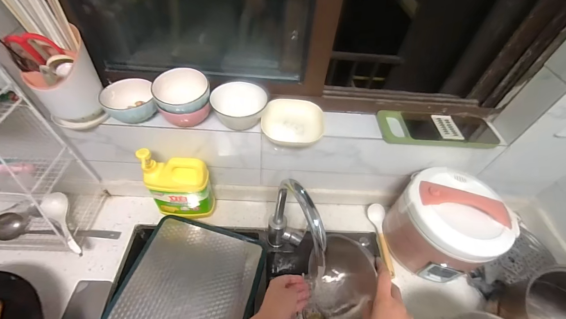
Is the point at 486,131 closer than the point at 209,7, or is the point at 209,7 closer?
the point at 486,131

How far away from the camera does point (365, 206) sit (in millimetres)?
811

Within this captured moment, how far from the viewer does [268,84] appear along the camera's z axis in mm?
608

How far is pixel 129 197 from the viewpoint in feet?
2.57

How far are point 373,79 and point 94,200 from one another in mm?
1563

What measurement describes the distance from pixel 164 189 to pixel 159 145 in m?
0.11

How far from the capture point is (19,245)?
0.65 m

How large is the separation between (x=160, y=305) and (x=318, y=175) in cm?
49.0

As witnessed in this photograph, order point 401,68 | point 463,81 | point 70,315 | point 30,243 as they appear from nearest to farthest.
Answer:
point 70,315
point 30,243
point 463,81
point 401,68

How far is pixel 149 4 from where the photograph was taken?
1.93m

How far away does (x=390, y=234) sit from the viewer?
27.78 inches

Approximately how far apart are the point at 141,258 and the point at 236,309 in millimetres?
261

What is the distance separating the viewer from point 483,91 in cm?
73.7

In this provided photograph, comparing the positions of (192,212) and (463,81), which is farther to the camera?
(463,81)

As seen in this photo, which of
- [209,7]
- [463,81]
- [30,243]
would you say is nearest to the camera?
[30,243]

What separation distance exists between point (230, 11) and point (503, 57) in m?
2.13

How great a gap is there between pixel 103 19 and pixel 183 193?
439 millimetres

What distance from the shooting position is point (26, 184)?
0.59 m

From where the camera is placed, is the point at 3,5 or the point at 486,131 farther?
the point at 486,131

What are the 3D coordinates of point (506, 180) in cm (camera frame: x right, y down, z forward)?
(71.5, 6.7, 84.1)

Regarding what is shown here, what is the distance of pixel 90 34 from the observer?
56.4 centimetres

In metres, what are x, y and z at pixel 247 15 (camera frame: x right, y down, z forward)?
(-0.166, -0.675, 1.232)

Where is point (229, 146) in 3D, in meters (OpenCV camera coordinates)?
(-0.131, -0.031, 0.650)
